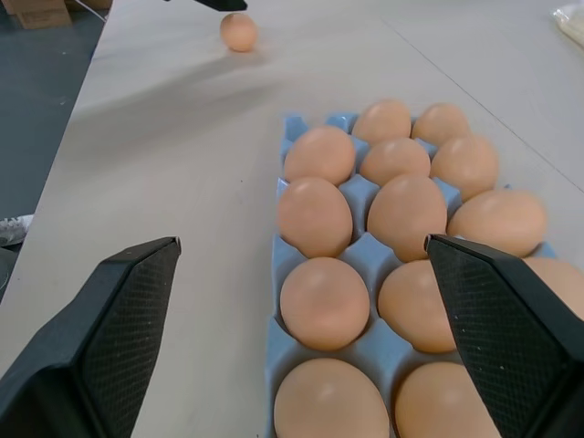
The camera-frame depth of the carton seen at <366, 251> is 17.3 cm.
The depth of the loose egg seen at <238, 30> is 39.7 cm.
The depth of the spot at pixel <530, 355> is 6.2 cm.
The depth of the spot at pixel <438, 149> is 23.7 cm.
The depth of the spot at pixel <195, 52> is 42.8 cm.
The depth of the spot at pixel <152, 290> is 8.1 cm.
